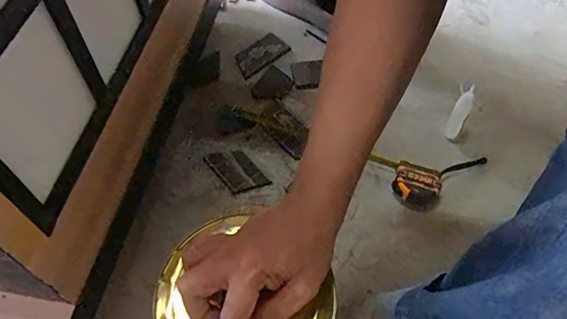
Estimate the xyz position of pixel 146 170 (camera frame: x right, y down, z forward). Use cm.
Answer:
(-21.1, 1.6, 71.4)

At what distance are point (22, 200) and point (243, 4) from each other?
67.8 centimetres

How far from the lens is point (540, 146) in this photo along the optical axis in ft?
2.686

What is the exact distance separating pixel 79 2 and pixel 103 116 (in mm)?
130

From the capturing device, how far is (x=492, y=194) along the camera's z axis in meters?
0.784

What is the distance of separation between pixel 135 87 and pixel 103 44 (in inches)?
3.38

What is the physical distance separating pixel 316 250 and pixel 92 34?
332 mm

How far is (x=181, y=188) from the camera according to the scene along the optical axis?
709mm

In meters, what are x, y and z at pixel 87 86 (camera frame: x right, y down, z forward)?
(-0.212, -0.079, 0.502)

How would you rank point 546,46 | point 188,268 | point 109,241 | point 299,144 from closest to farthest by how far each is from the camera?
point 188,268 → point 109,241 → point 299,144 → point 546,46

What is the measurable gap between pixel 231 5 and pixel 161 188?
457 mm

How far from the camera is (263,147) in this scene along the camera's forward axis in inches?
30.15

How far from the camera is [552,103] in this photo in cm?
84.2

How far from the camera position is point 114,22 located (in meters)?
0.536

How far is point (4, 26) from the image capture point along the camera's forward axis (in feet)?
1.190

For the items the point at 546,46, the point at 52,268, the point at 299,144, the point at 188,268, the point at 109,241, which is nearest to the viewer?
the point at 188,268

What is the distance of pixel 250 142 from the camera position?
2.521 ft

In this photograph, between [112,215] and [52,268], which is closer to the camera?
[52,268]

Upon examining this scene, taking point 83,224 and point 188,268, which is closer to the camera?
point 188,268

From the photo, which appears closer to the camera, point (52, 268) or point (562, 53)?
point (52, 268)

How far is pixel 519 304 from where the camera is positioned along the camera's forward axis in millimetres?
257

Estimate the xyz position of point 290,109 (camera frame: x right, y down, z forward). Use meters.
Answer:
(0.011, -0.087, 0.816)

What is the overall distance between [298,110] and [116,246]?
380 millimetres
